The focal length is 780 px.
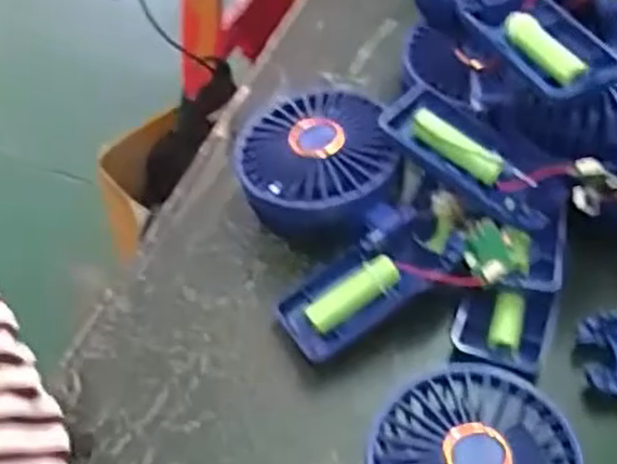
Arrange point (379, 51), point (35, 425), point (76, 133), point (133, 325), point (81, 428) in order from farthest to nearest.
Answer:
point (76, 133) > point (379, 51) > point (133, 325) > point (81, 428) > point (35, 425)

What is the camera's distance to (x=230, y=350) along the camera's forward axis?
1.274ft

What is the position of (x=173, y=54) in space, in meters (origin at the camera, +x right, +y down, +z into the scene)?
(-0.268, -0.355, 1.637)

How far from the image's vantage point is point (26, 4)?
182.6 cm

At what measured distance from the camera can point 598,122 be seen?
0.37 meters

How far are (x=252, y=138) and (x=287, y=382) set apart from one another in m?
0.13

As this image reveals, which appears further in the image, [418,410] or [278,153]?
[278,153]

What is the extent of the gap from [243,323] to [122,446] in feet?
0.27

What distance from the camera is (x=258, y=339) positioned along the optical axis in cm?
39.4

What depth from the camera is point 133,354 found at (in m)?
0.39

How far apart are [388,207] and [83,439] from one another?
0.18 meters

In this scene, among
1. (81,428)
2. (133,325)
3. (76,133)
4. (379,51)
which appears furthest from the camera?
(76,133)

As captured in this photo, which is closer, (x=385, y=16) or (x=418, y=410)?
(x=418, y=410)

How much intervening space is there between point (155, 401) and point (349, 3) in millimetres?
313

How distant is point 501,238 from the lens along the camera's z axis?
0.37m

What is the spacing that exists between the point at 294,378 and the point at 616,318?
0.17 m

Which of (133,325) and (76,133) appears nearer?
(133,325)

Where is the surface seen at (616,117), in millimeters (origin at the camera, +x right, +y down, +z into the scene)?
(153, -57, 380)

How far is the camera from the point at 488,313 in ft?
1.27

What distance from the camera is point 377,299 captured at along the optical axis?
1.254ft

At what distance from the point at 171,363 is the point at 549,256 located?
0.19 m

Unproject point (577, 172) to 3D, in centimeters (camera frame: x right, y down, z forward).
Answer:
(12.8, -2.8, 36.5)

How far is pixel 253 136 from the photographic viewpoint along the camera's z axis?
1.397 feet
